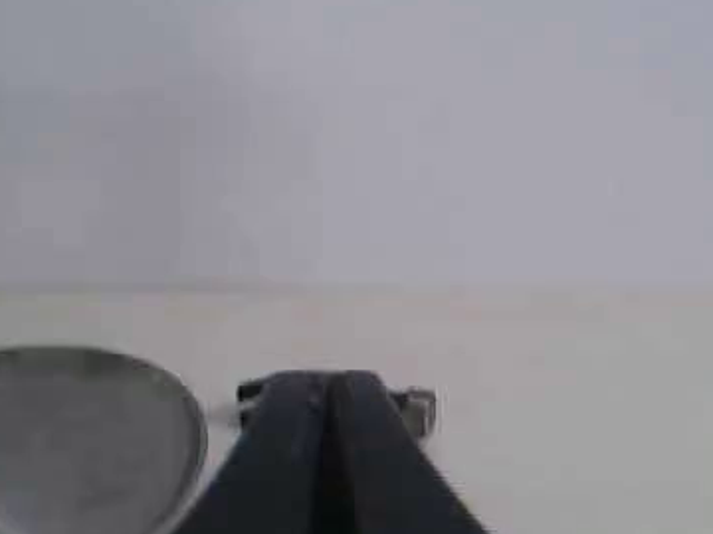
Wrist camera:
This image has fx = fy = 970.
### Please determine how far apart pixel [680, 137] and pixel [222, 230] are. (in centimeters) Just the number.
32.1

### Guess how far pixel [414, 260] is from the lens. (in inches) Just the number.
27.7

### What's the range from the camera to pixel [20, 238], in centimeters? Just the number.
72.7

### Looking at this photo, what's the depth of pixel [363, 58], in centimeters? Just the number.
64.0

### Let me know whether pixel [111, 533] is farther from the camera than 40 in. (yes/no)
no

